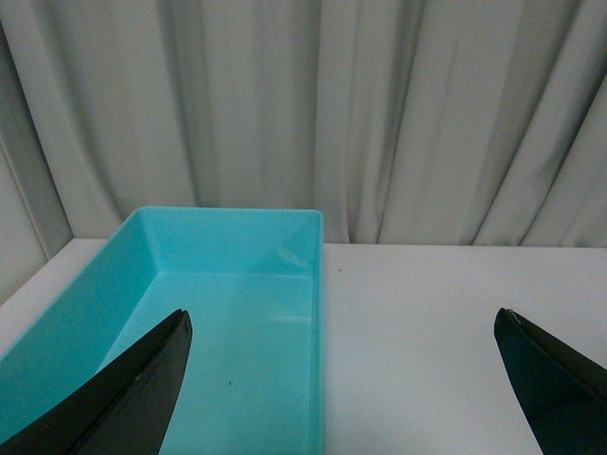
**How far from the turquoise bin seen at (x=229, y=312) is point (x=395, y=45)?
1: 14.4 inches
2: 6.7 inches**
1

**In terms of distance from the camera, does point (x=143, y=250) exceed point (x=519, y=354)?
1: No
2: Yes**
2

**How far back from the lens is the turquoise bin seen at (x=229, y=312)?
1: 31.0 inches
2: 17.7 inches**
2

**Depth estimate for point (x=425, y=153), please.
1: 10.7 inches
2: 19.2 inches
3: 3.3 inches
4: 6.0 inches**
2

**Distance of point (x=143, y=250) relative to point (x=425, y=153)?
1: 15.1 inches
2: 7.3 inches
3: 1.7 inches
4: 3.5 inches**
1

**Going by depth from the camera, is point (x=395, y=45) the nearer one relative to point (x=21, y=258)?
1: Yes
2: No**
1

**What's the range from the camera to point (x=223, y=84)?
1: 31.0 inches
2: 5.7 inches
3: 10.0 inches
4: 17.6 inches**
4

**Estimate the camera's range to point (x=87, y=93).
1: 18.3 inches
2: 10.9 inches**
1

